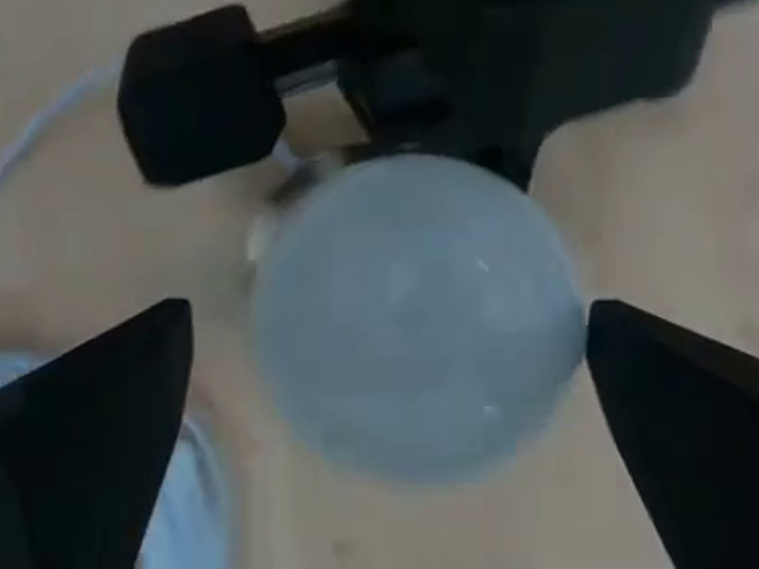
(1) What's the distance between the gripper's fingertips and the bulb at (x=414, y=315)? [inches] Just the number.
Solution: 0.2
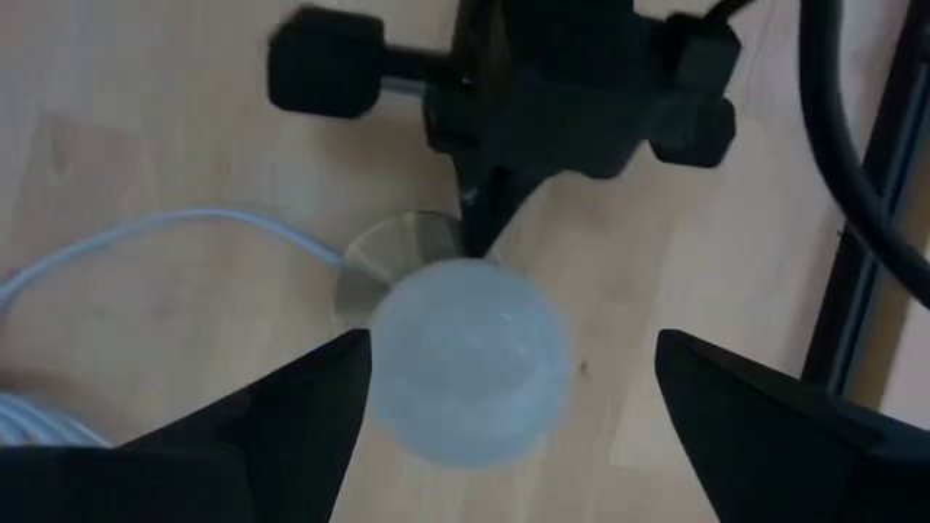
(2) What's the distance between the gripper's fingertips and the white frosted lightbulb at (x=465, y=362)? [inches] Just the number.
Solution: 1.0
